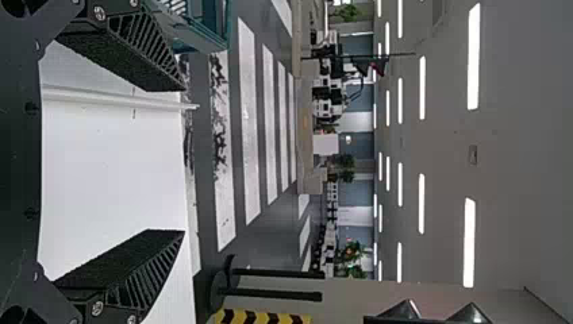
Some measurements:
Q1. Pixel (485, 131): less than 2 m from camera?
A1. no

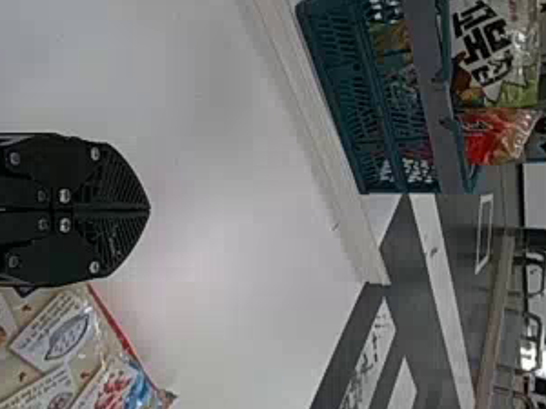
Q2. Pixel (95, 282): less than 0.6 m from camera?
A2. yes

